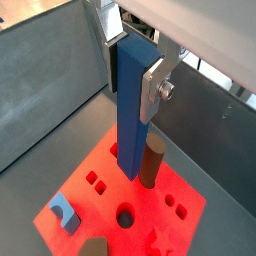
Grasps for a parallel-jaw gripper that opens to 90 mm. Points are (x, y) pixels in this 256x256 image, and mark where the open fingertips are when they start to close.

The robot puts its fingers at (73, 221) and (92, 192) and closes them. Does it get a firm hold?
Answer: No

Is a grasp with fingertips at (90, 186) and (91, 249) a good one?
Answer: No

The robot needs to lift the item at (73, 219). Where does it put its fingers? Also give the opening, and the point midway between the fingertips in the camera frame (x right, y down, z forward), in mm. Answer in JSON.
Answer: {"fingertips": [[57, 227], [76, 201]], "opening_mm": 40, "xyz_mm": [-97, 110, 263]}

